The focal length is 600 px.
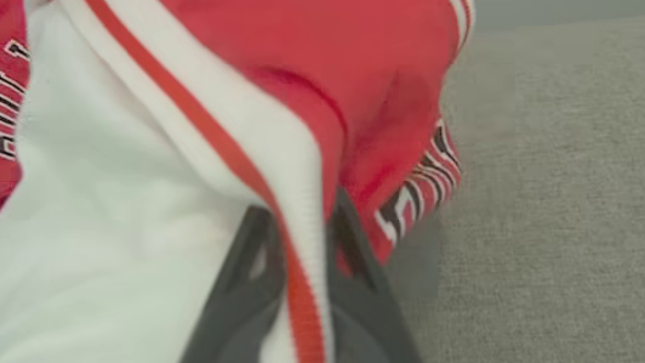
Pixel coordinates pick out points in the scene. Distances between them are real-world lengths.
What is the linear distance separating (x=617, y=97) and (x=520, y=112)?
41 mm

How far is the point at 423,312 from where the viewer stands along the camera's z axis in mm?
209

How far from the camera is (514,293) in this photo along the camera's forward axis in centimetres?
20.9

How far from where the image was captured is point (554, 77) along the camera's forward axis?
27.9 cm

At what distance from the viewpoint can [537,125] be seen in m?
0.26

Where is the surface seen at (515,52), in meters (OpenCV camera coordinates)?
(0.094, -0.062, 0.295)

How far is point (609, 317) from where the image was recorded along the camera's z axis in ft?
0.65

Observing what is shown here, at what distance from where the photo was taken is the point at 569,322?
200 mm

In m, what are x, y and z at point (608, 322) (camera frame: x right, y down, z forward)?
(0.092, 0.046, 0.198)

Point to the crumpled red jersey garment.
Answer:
(257, 10)

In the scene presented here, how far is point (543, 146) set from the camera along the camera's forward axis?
25.1 centimetres

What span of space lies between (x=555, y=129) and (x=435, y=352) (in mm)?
114

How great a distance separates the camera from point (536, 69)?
285 mm
